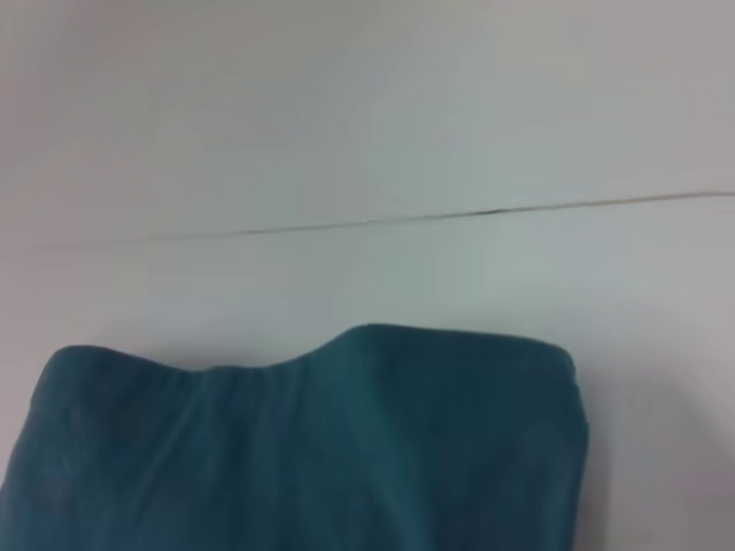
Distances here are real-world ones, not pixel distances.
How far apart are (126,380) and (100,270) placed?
14.4 centimetres

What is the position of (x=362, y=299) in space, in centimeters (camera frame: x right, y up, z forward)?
(-0.6, -1.0, 33.6)

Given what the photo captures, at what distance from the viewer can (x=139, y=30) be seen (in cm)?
60.3

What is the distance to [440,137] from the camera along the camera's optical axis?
1.254ft

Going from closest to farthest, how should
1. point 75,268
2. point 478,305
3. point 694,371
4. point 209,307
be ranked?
point 694,371
point 478,305
point 209,307
point 75,268

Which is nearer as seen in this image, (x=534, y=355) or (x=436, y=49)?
(x=534, y=355)

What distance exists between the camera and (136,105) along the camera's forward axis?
1.735 ft

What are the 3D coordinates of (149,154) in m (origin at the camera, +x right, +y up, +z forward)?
(-0.154, 0.085, 0.481)

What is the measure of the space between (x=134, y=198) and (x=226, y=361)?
16.9 cm

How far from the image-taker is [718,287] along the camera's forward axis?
10.72 inches

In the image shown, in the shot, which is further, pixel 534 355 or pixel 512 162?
pixel 512 162

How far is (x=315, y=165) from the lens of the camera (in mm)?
408

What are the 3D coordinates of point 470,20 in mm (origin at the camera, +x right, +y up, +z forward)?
(59, 160, 434)

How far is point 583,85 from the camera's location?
1.195 feet

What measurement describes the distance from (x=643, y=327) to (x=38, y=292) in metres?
0.35

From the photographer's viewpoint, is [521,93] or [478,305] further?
[521,93]

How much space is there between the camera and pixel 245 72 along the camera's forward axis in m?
0.50

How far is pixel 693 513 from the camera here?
230 millimetres

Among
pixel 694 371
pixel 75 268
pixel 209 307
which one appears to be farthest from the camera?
pixel 75 268

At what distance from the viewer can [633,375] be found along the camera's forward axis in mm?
264

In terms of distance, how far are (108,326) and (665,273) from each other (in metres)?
0.29

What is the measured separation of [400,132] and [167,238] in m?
0.15

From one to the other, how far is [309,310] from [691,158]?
189 millimetres
